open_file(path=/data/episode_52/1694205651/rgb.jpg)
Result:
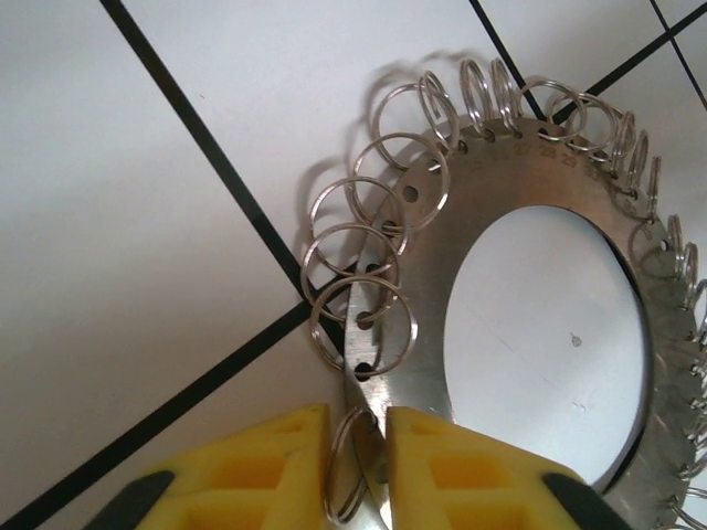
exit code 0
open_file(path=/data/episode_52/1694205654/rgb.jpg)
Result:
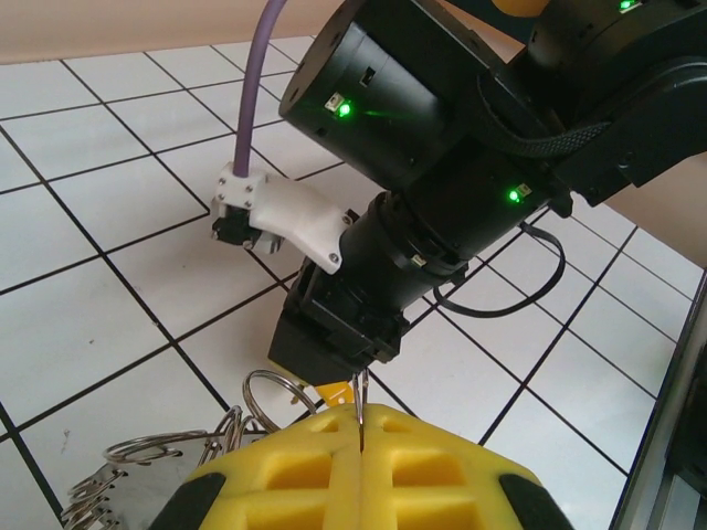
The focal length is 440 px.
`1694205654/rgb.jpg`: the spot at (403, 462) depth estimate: 7.2cm
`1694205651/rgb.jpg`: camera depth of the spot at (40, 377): 7.6cm
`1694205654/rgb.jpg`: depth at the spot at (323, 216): 23.9cm
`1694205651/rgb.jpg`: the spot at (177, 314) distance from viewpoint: 8.7cm
